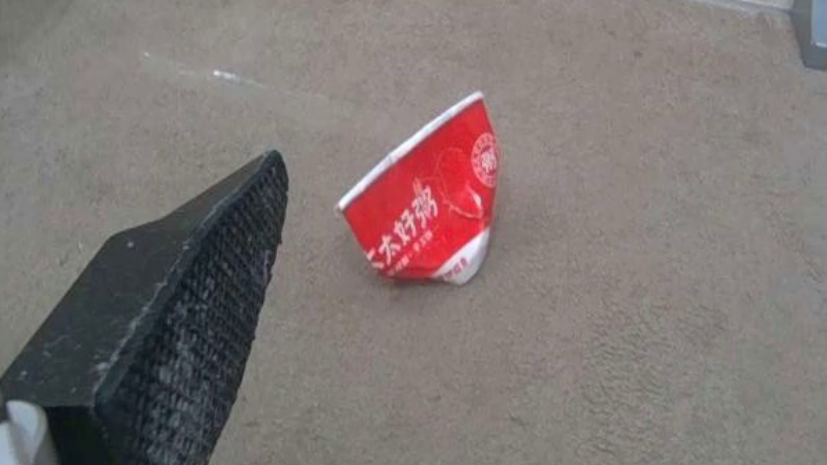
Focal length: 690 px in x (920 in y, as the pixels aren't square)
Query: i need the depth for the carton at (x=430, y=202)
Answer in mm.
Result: about 582 millimeters
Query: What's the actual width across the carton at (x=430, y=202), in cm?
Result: about 13.3 centimeters
